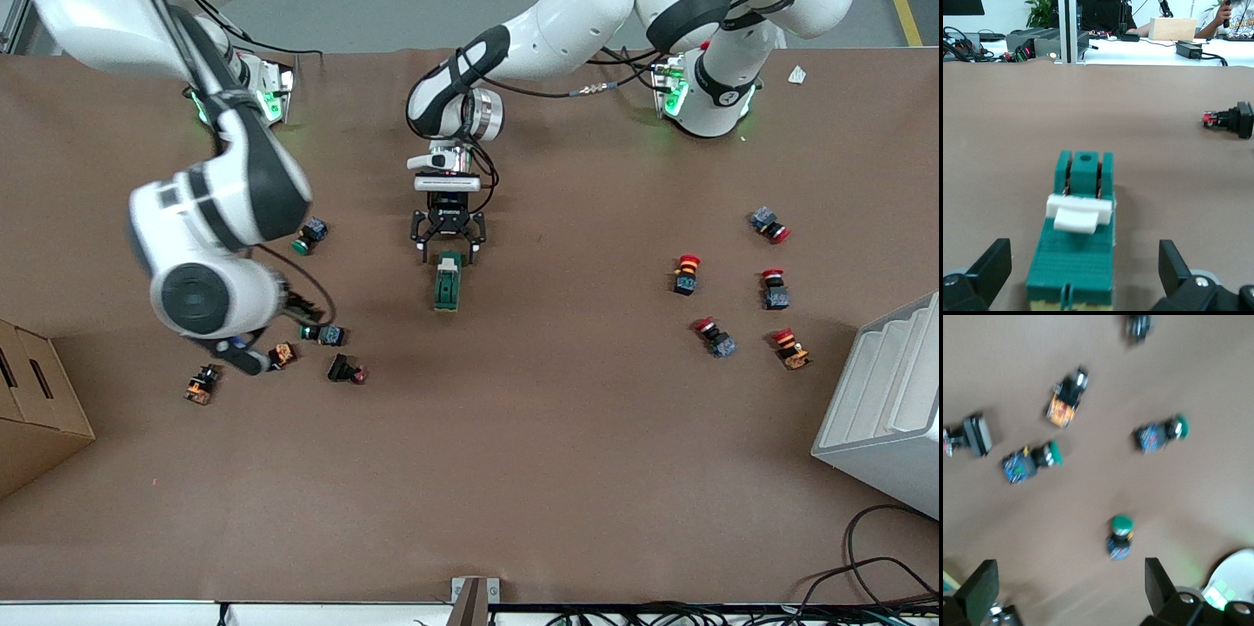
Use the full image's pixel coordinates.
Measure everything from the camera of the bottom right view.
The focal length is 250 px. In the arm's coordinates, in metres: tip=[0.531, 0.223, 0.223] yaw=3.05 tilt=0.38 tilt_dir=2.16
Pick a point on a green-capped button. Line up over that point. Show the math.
Green-capped button: at (1120, 536)
Spot straight below the gripper: (1043, 460)
Error right in the picture ≈ 0.123 m
Error up in the picture ≈ -0.158 m
Picture right, in the arm's axes = (cos(yaw), sin(yaw)) = (cos(3.05), sin(3.05)) = (-0.996, 0.091)
Picture up, in the arm's axes = (-sin(yaw), cos(yaw)) = (-0.091, -0.996)
Move = error right × picture right + error up × picture up = 0.123 × (-0.996, 0.091) + (-0.158) × (-0.091, -0.996) = (-0.108, 0.169) m
Target = tip + move = (0.531, 0.223) + (-0.108, 0.169) = (0.423, 0.392) m
Length of the move = √((-0.108)² + 0.169²) = 0.201 m
Lined up before the move (within 0.02 m)? 0.201 ≥ 0.02, so no
